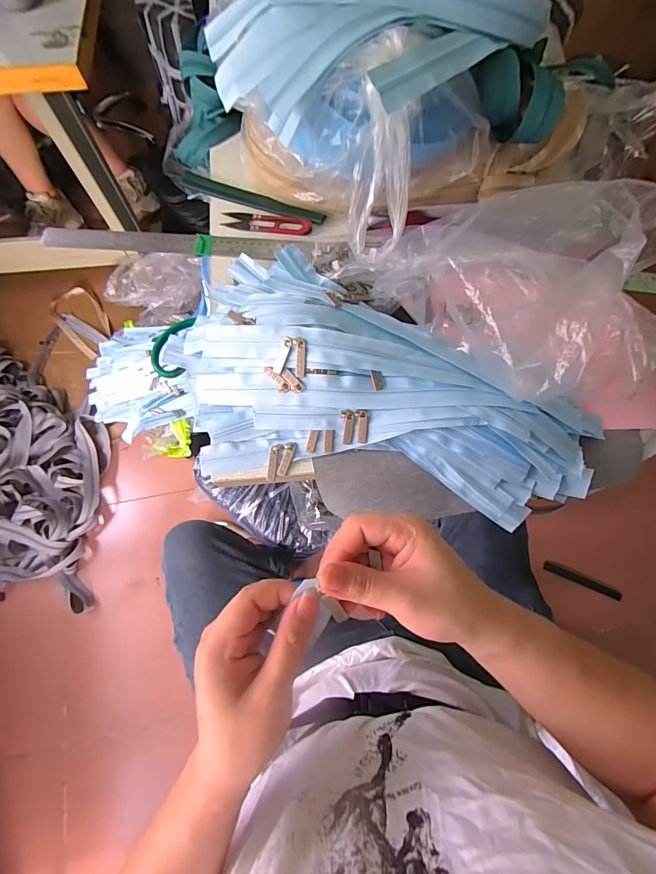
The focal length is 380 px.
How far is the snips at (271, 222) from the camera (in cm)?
50.5
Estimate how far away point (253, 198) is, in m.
0.51
